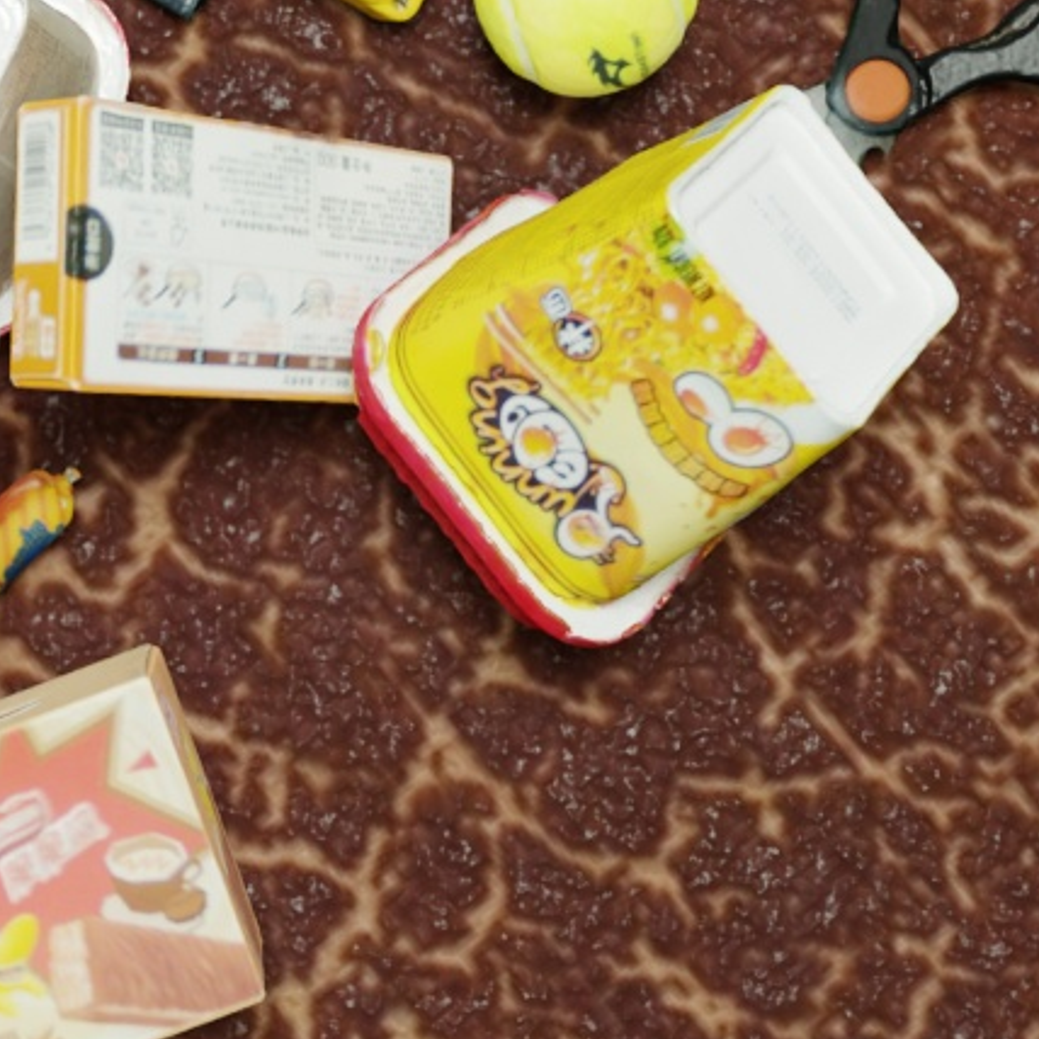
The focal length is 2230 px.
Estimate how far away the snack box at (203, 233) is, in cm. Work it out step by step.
Endpoints: (14, 233), (451, 233)
True span: about 12.1 cm
Span in pixels = 451 - 14 = 437 px
Distance = focal length * true span / span in pixels = 2230 * 12.1 / 437 = 61.7 cm
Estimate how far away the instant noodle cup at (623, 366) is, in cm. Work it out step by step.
Endpoints: (440, 523), (871, 183)
True span: about 14.8 cm
Span in pixels = sqrt((871 - 440)^2 + (523 - 183)^2) = 549 px
Distance = focal length * true span / span in pixels = 2230 * 14.8 / 549 = 60.1 cm
